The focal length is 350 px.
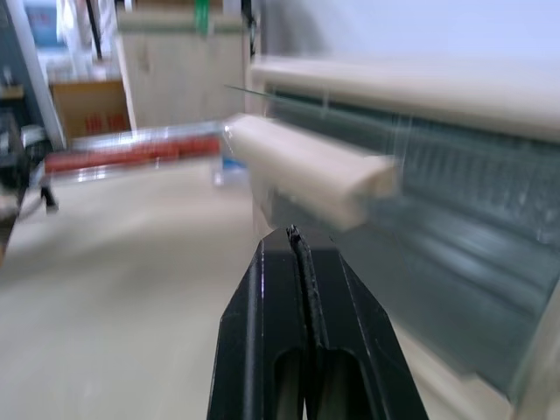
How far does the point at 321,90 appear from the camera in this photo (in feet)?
0.750

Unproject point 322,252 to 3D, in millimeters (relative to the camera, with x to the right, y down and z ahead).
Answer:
(10, 9, 75)

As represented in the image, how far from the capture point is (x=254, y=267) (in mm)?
75

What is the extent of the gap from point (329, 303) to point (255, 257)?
0.022 metres

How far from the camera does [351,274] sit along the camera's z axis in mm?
71

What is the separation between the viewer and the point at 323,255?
0.074 meters

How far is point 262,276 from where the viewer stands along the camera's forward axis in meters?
0.070

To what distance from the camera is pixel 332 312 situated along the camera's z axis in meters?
0.062

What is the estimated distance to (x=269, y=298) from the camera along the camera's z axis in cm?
6.5

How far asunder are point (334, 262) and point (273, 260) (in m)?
0.013

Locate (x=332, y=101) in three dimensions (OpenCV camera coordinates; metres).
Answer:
(0.037, -0.071, 0.226)

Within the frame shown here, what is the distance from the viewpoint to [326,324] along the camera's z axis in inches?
2.39

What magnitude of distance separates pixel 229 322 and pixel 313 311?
1.6 centimetres

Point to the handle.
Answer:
(305,165)
